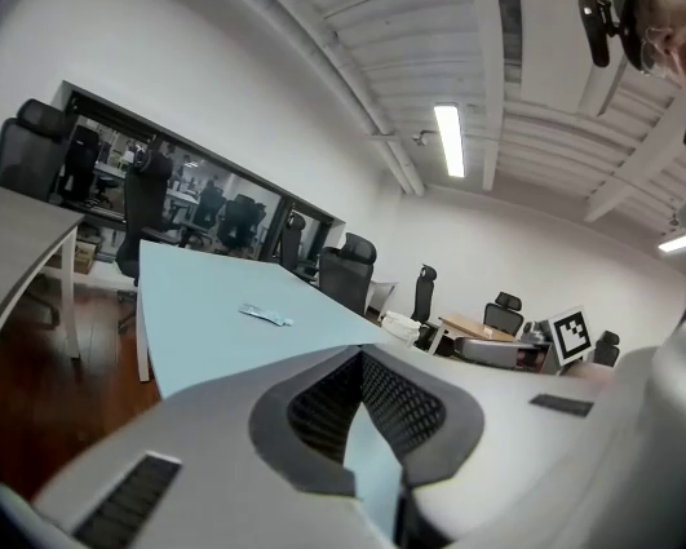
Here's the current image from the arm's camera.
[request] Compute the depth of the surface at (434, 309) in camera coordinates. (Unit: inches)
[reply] Roughly 113 in.
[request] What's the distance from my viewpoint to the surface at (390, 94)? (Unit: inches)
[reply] The depth is 67 in.
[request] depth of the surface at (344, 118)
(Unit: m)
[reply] Close to 2.10 m.
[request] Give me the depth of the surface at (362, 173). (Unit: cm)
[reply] It's 287 cm away.
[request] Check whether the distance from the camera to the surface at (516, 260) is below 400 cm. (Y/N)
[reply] Y
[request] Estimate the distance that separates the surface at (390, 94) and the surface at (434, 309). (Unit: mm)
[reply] It's about 3069 mm.
